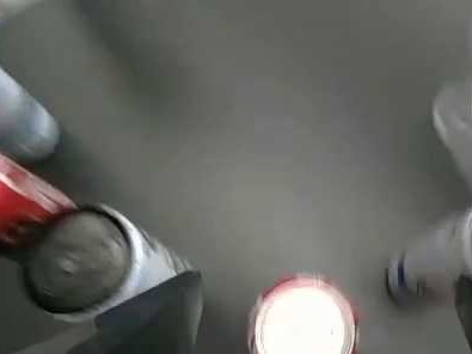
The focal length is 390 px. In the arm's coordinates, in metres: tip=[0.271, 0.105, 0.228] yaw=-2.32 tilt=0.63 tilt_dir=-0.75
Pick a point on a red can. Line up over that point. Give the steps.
Red can: at (302, 333)
Spot straight below the gripper: (313, 302)
Error right in the picture ≈ -0.006 m
Error up in the picture ≈ -0.017 m
Picture right, in the arm's axes = (cos(yaw), sin(yaw)) = (cos(-2.32), sin(-2.32)) = (-0.681, -0.732)
Picture up, in the arm's axes = (-sin(yaw), cos(yaw)) = (0.732, -0.681)
Move = error right · picture right + error up · picture up = -0.006 · (-0.681, -0.732) + (-0.017) · (0.732, -0.681) = (-0.008, 0.016) m
Goal = tip + move = (0.271, 0.105) + (-0.008, 0.016) = (0.263, 0.121) m
Distance to move = √((-0.008)² + 0.016²) = 0.018 m
Lined up to begin with (within 0.02 m)? 0.018 < 0.02, so yes
